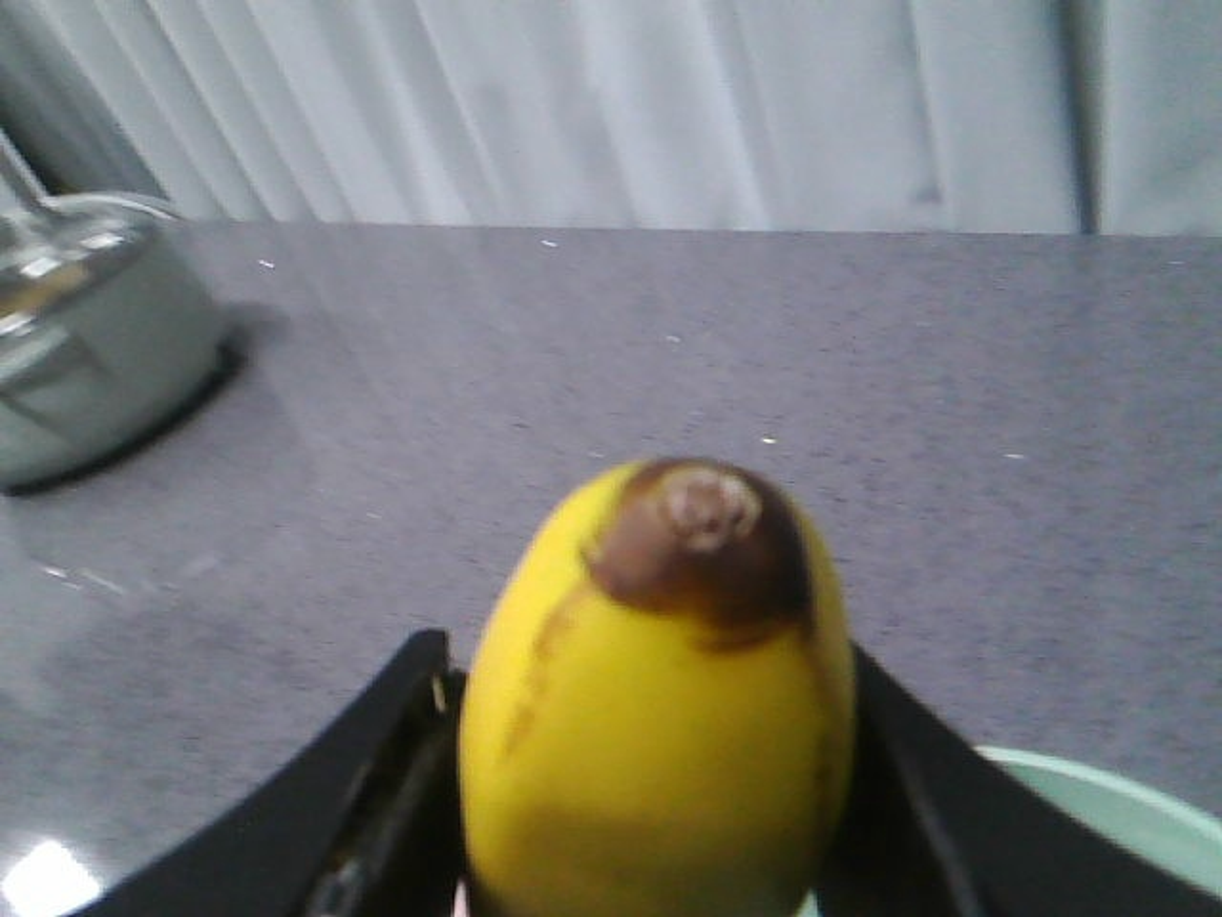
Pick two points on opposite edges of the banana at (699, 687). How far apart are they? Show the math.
Actual size ≈ 3.5 cm
Endpoints: (466, 687), (854, 687)
Size in the image = 854 − 466 = 388 px
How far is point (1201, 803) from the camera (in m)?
0.311
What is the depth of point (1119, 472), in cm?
43.0
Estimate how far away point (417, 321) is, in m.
0.805
